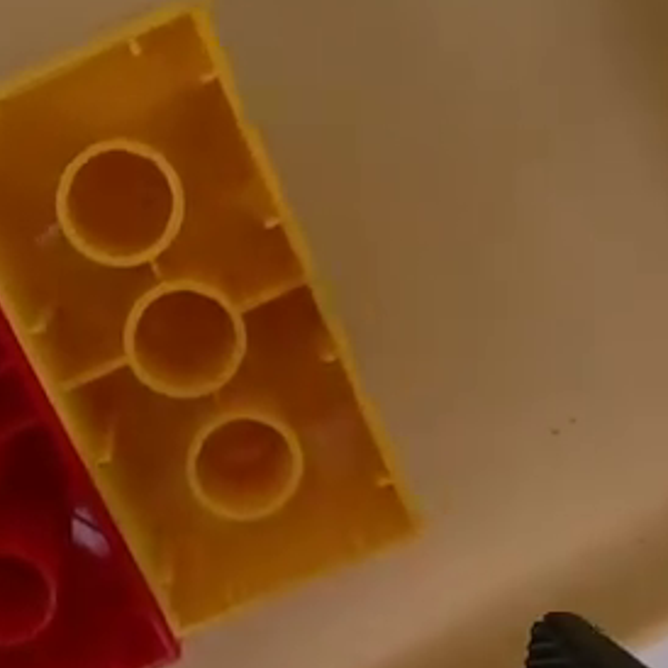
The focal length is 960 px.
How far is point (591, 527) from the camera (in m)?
0.137
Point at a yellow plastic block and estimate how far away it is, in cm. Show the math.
Position in the image: (110, 186)
Edges: (55, 64), (297, 581)
Apparent span = sqrt((297 - 55)^2 + (581 - 64)^2) = 571 px
True span ≈ 6.4 cm
Distance from the camera = focal length * true span / apparent span = 960 * 6.4 / 571 = 10.8 cm
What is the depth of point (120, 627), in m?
0.114
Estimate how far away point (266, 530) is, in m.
0.113
